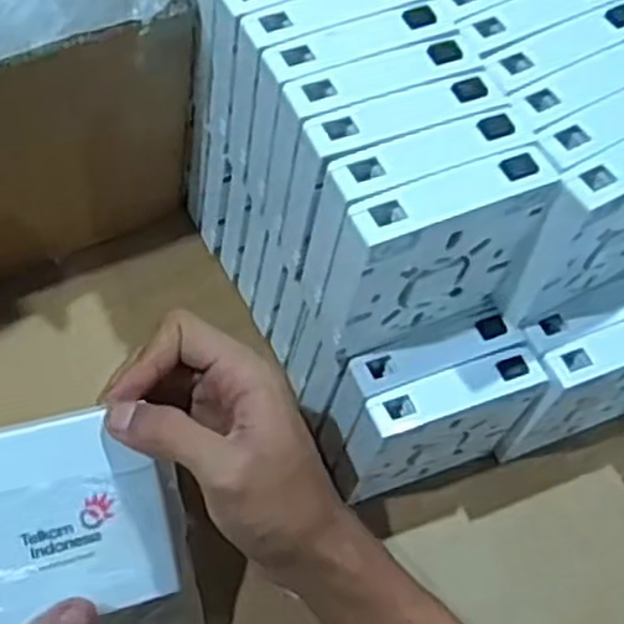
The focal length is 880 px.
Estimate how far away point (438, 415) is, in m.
0.419
